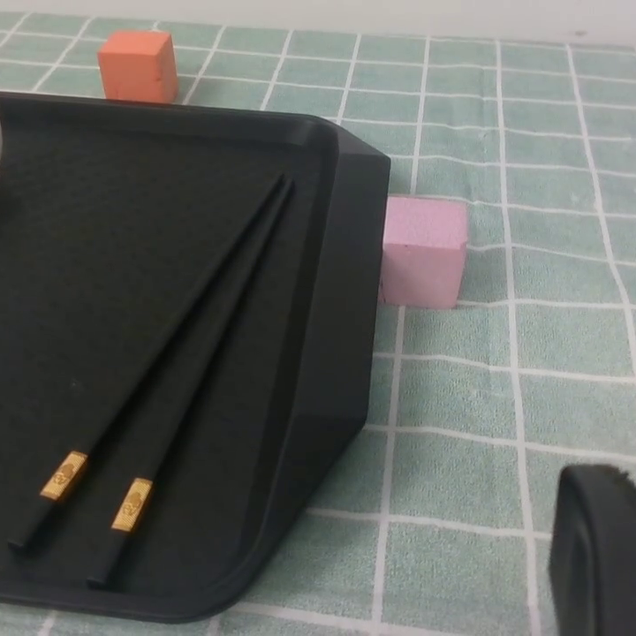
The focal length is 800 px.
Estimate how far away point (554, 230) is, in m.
0.370
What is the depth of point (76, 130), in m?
0.432
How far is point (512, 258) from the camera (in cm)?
35.6
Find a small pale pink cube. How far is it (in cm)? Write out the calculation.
Location: (427, 222)
Opposite edges: (419, 307), (428, 199)
Span in the image = √((428 - 419)² + (307 - 199)²) = 108 px
Actual span ≈ 4.5 cm
Depth = focal length · actual span / span in the image = 800 · 4.5 / 108 = 33.3 cm
